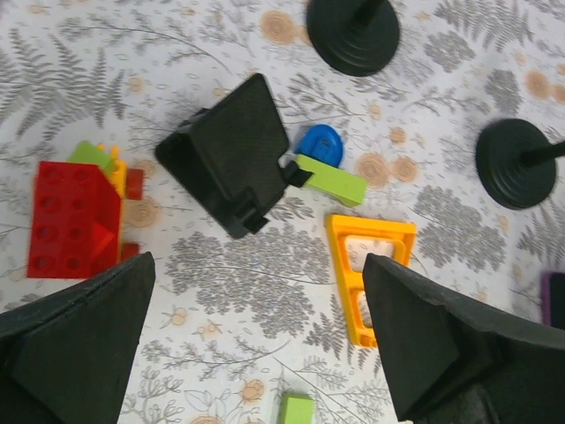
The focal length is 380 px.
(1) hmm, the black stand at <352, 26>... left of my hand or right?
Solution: right
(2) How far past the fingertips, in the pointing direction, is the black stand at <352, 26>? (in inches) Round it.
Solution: 13 inches
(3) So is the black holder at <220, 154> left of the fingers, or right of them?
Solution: left
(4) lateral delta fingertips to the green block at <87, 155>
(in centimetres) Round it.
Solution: 13 centimetres left
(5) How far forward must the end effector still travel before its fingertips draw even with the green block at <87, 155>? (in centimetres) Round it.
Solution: 13 centimetres
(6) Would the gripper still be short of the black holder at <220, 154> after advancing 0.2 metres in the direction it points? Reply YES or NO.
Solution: NO
